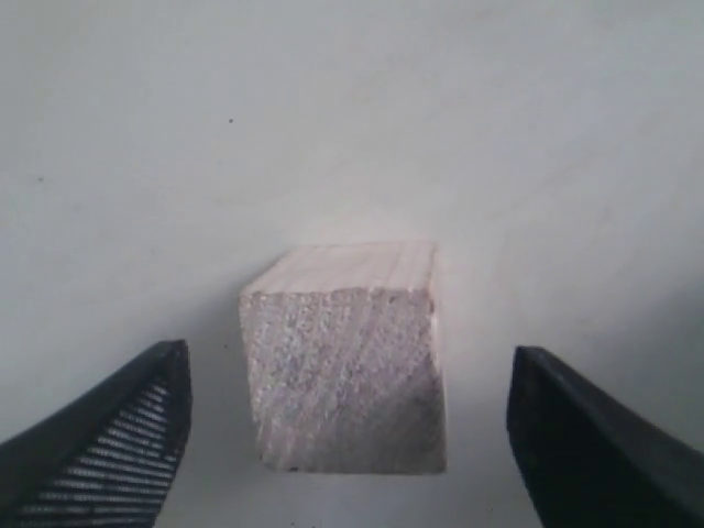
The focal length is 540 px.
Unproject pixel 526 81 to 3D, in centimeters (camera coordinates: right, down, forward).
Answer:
(5.1, -4.6, 15.8)

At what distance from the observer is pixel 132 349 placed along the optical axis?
0.651 feet

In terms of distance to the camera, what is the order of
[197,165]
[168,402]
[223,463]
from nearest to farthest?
[168,402] < [197,165] < [223,463]

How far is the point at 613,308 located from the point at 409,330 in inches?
2.99

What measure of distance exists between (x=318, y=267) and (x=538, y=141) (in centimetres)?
7.5

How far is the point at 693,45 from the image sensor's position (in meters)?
0.149

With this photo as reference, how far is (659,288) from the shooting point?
0.164 meters

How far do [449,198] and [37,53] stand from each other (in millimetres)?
143

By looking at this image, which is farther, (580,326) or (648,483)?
(580,326)

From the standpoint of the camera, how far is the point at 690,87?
151mm

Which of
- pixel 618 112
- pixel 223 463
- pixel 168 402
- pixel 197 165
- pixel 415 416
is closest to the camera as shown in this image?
pixel 168 402

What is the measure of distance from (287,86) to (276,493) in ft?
0.476

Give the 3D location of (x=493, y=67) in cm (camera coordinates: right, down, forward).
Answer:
(4.2, -5.0, 15.8)

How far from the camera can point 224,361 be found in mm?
193

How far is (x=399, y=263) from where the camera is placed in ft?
0.497

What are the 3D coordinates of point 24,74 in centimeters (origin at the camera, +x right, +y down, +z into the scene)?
(-10.9, -5.5, 18.3)

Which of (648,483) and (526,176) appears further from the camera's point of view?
(526,176)

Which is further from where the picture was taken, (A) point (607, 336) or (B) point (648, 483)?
(A) point (607, 336)

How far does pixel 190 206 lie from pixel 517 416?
122 millimetres

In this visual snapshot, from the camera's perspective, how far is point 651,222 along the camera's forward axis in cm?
16.0

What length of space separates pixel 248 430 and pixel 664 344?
0.464 feet

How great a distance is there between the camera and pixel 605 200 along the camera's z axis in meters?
0.161

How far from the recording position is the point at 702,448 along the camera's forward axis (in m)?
0.172
